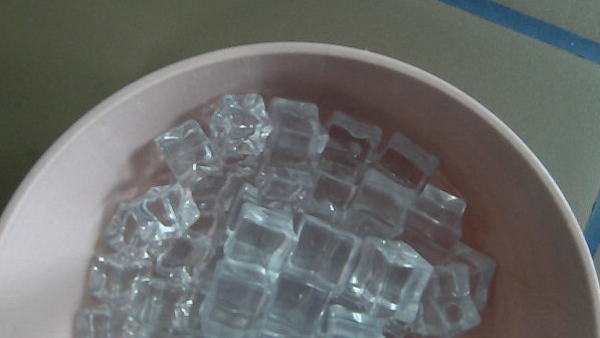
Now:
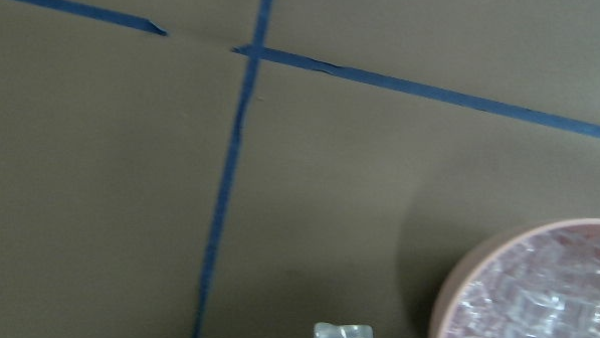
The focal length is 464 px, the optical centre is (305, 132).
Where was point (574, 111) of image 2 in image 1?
out of view
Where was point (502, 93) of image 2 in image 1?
out of view
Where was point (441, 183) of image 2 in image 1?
[195, 39]
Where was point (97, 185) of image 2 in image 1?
out of view
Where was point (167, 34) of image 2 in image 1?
out of view
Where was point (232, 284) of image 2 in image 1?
out of view
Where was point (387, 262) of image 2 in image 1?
hidden
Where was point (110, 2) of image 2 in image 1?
out of view
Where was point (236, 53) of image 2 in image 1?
out of view
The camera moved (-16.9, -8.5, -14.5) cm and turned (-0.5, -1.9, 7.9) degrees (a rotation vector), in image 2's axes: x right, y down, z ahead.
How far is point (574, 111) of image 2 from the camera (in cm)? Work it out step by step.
Match in image 1: out of view, so can't triangulate
Estimated depth ~ 38.6 cm
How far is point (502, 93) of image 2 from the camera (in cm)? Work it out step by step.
Match in image 1: out of view, so can't triangulate
Estimated depth ~ 38.5 cm
